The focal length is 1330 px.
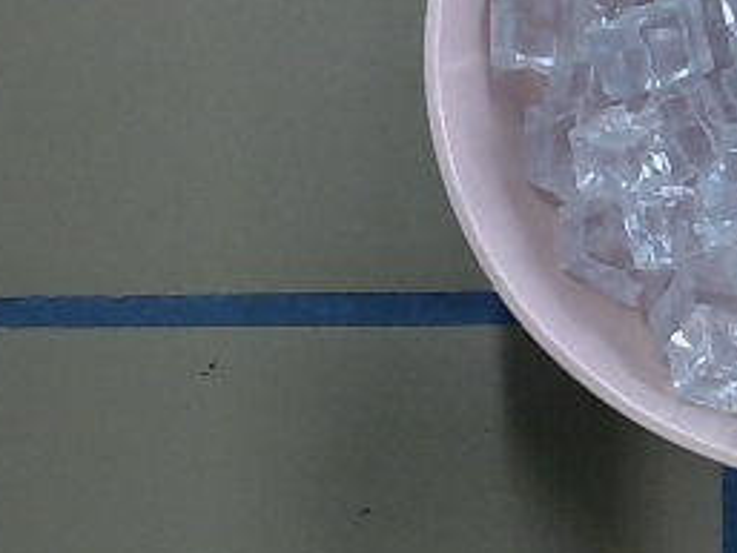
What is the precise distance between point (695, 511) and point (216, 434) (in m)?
0.147

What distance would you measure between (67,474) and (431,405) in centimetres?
11.6

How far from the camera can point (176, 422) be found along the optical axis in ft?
1.373

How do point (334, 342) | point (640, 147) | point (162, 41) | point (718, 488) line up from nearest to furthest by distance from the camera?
point (640, 147)
point (718, 488)
point (334, 342)
point (162, 41)

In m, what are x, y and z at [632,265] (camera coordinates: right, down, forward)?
(0.067, -0.003, 0.335)

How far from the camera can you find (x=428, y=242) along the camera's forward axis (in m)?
0.405

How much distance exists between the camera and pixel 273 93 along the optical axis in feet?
1.389

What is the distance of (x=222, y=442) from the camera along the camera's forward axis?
16.30 inches

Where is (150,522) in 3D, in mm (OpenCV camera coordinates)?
(-65, 75, 417)

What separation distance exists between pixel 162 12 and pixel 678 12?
177mm

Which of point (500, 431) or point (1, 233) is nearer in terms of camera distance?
point (500, 431)

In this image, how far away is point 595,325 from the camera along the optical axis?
0.328 m

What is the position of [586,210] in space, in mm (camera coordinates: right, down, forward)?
(56, -17, 339)

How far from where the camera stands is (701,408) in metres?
0.316

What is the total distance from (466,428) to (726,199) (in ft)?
0.375

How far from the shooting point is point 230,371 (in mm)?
416

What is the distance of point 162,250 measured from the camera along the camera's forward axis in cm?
42.7

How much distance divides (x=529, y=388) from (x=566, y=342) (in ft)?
0.297

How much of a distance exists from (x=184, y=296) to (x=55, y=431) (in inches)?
2.28

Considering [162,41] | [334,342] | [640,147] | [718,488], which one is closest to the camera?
[640,147]

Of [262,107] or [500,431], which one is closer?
[500,431]

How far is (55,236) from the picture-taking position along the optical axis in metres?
0.436

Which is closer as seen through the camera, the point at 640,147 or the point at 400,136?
the point at 640,147
